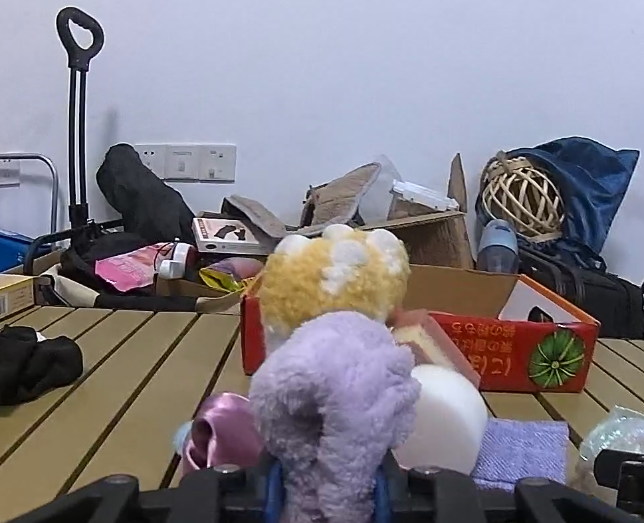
Which object, the surface at (113, 296) or the surface at (357, 129), has more distance to the camera?
a) the surface at (113, 296)
b) the surface at (357, 129)
b

Which object, the surface at (500, 185) or the surface at (187, 381), has more distance to the camera?
a) the surface at (187, 381)
b) the surface at (500, 185)
b

Which object, the surface at (533, 409) or the surface at (526, 179), has more distance to the camera?
a) the surface at (533, 409)
b) the surface at (526, 179)
b

depth from camera for the surface at (115, 254)
a) 0.837 metres
b) 0.580 metres
a

Find the real distance, not the image one, between the surface at (500, 185) and the surface at (526, 179).
a) 0.014 metres
b) 0.029 metres
c) 0.062 metres
c

Can you estimate how far the surface at (115, 254) is from the surface at (533, 409)?
a) 0.723 metres
b) 2.271 metres
c) 1.281 metres
a

